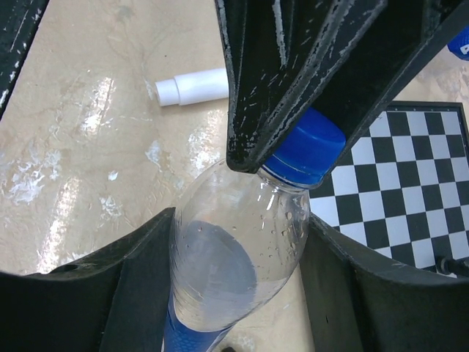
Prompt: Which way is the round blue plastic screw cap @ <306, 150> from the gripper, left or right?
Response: Right!

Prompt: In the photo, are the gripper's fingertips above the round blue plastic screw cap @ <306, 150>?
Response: No

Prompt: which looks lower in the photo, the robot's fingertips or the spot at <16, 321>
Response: The spot at <16, 321>

